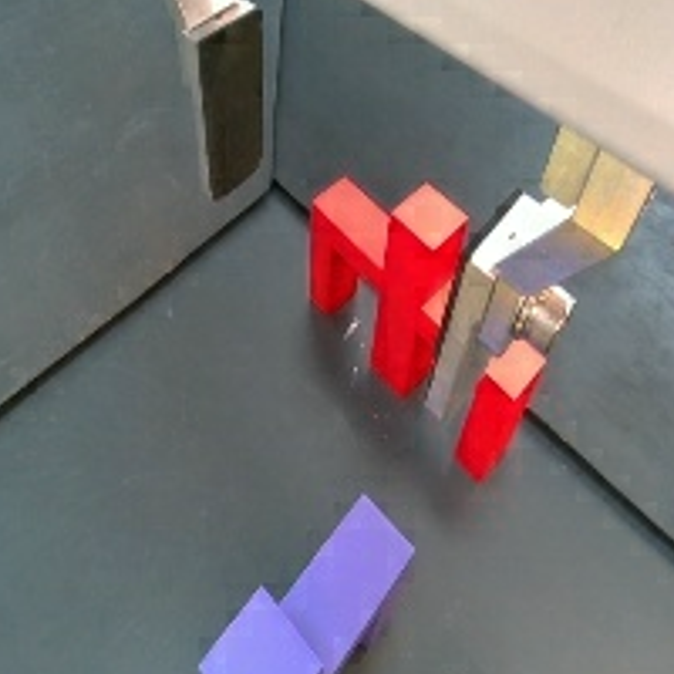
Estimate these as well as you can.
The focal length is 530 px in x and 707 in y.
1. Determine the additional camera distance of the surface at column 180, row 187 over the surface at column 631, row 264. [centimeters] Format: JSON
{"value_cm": 6.9}
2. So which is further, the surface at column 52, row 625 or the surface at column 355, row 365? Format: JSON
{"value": "surface at column 355, row 365"}
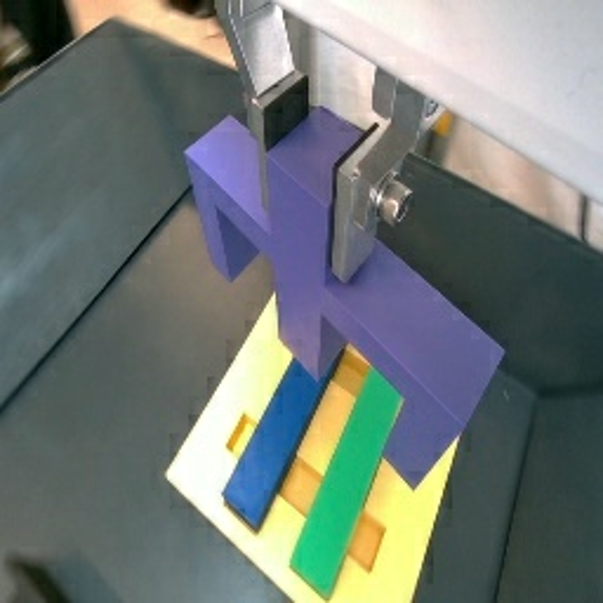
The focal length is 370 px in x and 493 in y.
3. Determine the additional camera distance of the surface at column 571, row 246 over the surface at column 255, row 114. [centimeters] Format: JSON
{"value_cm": 21.8}
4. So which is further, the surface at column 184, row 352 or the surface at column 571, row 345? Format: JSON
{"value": "surface at column 184, row 352"}
